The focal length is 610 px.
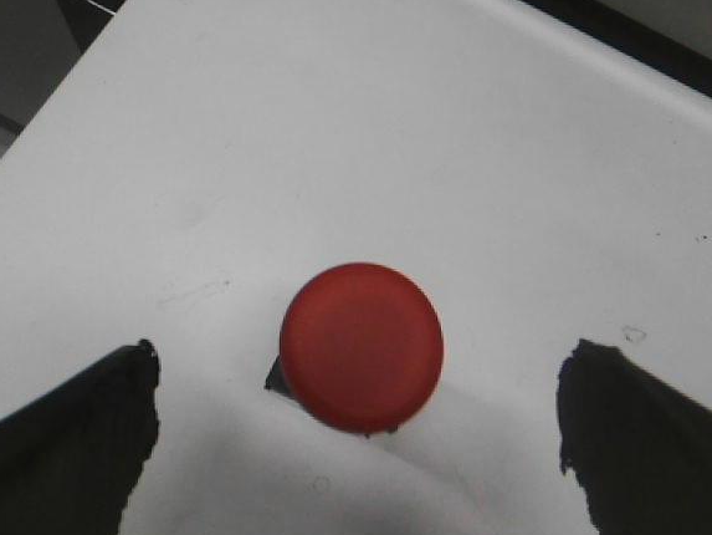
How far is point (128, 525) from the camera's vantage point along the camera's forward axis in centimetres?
19.1

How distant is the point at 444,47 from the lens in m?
0.255

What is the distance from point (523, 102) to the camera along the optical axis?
9.98 inches

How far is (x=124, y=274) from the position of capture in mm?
212

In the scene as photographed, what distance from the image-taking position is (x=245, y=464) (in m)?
0.200

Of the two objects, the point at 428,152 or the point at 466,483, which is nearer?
the point at 466,483

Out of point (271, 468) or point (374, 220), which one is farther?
point (374, 220)

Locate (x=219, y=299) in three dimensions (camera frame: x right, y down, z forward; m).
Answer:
(-0.048, 0.011, 0.213)

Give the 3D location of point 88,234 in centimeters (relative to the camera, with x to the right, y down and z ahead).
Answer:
(-9.3, -1.2, 21.4)

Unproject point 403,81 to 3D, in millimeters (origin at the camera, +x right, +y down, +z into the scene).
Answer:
(19, -76, 248)

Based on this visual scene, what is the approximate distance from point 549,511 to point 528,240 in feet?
0.316

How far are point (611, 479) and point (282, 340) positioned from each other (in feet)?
0.247

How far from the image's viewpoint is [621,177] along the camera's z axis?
250 millimetres

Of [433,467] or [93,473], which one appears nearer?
[93,473]

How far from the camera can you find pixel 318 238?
225 millimetres

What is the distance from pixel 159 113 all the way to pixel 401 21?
10.8 cm

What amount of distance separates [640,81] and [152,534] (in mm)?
259

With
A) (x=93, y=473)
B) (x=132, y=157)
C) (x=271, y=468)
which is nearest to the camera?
(x=93, y=473)

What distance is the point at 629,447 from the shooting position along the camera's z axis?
89mm

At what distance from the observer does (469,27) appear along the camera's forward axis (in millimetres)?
260

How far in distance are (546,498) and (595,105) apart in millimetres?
160

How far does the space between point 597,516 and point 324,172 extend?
16.2cm

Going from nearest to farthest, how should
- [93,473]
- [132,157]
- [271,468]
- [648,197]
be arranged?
[93,473] → [271,468] → [132,157] → [648,197]
